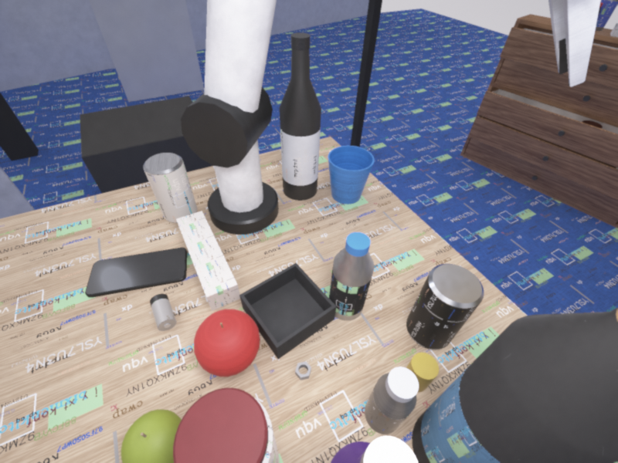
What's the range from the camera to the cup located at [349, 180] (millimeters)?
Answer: About 615 mm.
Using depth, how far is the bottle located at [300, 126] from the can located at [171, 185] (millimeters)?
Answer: About 250 mm.
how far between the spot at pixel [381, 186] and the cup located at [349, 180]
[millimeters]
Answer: About 135 mm.
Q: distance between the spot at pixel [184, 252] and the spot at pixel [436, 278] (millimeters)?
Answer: About 415 mm.
